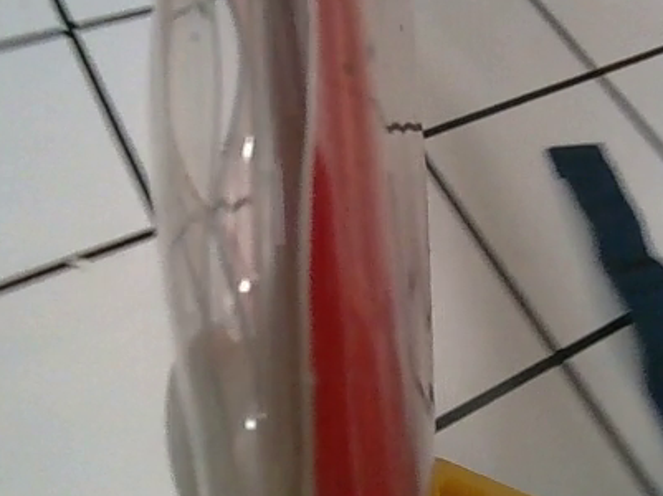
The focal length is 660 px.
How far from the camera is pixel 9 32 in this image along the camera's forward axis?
25.8 cm

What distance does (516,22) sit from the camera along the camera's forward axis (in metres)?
0.297

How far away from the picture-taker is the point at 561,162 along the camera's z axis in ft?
0.848

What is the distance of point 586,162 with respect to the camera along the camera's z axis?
0.260m

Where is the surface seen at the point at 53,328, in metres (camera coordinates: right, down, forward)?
(-0.085, 0.025, 0.203)

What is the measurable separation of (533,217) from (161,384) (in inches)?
5.73

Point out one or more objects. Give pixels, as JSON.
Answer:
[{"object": "red booklet", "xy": [354, 285]}]

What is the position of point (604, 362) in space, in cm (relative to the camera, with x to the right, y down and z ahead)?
(9.4, 3.9, 21.9)

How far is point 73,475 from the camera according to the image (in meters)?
0.184

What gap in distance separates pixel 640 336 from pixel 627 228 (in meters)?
0.044

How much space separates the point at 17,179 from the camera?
0.227m

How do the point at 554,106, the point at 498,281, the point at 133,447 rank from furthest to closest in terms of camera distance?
the point at 554,106
the point at 498,281
the point at 133,447

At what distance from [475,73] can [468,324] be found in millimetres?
117

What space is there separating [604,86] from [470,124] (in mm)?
71

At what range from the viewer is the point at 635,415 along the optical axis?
211mm

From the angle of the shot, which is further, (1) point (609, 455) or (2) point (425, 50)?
(2) point (425, 50)

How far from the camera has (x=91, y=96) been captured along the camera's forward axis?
0.812 ft

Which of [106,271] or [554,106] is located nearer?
[106,271]
